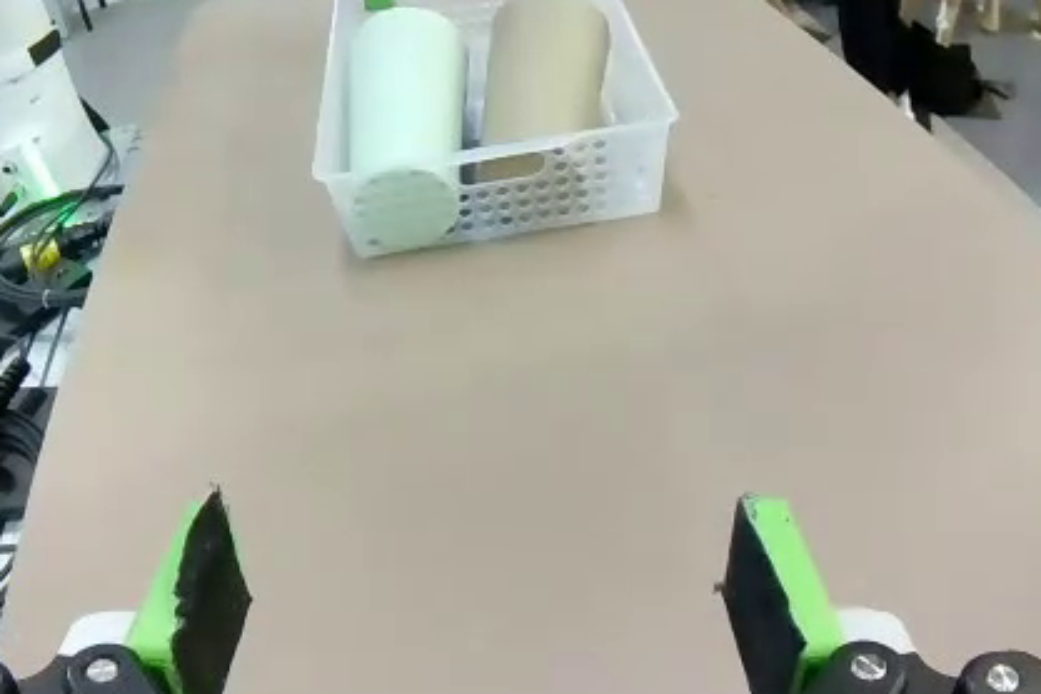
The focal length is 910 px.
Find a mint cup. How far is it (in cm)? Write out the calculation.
Pixel: (405, 123)
Edges: (348, 127), (460, 134)
Span in pixels = √((460 - 348)² + (134 - 127)²) = 112 px
Actual span ≈ 7.0 cm
Depth = focal length · actual span / span in pixels = 910 · 7.0 / 112 = 56.9 cm
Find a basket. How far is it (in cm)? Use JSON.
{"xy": [607, 161], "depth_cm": 52.0}
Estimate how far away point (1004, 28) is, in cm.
264.4
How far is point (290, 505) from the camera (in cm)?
40.9
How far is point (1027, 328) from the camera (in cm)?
41.9
